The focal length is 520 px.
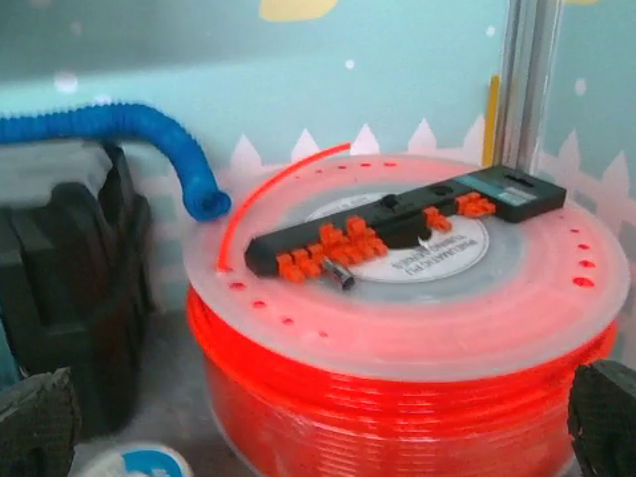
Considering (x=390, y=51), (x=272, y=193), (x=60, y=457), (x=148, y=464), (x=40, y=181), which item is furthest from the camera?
(x=390, y=51)

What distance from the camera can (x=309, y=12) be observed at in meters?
0.429

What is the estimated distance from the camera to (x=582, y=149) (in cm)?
44.0

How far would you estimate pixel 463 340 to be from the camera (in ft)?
0.883

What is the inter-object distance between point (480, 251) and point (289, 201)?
5.85 inches

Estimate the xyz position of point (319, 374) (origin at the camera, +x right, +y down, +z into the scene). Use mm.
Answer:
(1, 68, 262)

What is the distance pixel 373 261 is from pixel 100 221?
17.8cm

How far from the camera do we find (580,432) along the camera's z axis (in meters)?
0.094

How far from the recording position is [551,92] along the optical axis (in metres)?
0.467

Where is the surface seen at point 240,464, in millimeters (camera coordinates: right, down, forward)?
(-52, 151, 349)

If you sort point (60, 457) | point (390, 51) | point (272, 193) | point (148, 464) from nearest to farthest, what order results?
point (60, 457)
point (148, 464)
point (272, 193)
point (390, 51)

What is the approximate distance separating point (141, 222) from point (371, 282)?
21.6 centimetres

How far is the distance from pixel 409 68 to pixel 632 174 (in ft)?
0.663

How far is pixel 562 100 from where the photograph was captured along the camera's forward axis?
1.493 ft

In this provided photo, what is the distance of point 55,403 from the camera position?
8.9cm

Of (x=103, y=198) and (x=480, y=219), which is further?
(x=480, y=219)

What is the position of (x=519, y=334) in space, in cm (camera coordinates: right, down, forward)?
(10.5, 5.0, 27.3)

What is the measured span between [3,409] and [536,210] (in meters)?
0.371

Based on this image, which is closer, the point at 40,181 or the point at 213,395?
the point at 40,181

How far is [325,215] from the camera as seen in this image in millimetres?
379

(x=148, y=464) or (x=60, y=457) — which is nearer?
(x=60, y=457)

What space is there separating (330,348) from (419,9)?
322 mm

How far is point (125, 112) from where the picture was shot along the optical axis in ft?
1.345
